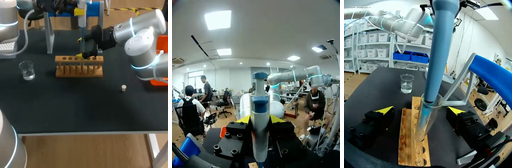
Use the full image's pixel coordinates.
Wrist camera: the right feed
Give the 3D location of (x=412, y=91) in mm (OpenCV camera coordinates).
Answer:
(-82, 41, 391)

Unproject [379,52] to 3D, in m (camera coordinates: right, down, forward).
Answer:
(-1.197, -0.795, 1.429)

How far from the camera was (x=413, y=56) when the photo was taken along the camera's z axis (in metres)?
1.562

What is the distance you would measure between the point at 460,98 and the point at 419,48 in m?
1.992

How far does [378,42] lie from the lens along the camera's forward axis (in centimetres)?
127.0

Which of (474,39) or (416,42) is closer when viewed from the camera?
(416,42)

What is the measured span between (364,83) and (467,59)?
117.84 inches

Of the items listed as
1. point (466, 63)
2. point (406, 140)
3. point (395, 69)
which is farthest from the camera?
point (395, 69)

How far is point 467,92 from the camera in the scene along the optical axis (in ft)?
1.125

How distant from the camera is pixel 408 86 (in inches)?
13.46

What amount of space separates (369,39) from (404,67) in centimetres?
130.9

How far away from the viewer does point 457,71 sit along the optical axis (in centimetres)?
266.4

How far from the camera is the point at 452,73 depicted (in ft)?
8.365

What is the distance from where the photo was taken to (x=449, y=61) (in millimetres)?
2375

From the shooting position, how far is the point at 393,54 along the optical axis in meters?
1.477

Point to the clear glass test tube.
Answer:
(425, 120)

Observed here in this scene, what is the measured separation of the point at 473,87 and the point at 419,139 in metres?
2.332

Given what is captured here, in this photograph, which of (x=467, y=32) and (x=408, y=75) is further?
(x=467, y=32)
